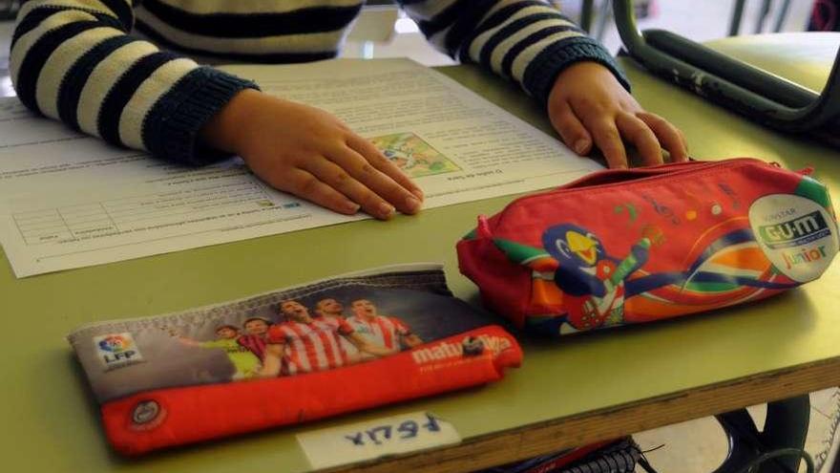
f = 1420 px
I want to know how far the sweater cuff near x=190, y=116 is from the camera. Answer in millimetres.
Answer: 894 mm
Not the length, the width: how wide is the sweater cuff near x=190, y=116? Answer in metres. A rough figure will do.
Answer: 0.07 m
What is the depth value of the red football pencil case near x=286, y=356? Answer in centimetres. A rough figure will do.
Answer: 66 cm
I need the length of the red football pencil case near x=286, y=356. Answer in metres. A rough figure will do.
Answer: 0.20 m
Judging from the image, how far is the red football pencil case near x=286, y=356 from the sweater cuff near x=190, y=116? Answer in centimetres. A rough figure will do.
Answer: 28 cm
